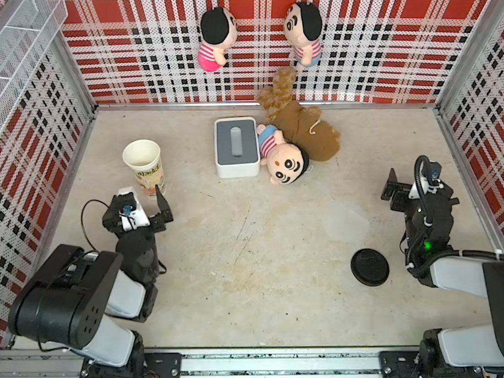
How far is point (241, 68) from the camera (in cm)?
118.4
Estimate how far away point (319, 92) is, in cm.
128.6
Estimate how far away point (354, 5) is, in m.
1.016
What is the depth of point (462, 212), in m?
0.993
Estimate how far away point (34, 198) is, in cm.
97.6
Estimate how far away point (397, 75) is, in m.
1.208
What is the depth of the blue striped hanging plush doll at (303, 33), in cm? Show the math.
Actual span ~ 16.1 cm
Edges: (303, 1), (303, 65)
Span in pixels = 65 - 1 = 64 px
Focal length ~ 370 px
Depth = focal length * actual span / span in pixels = 370 * 16.1 / 64 = 93.1 cm
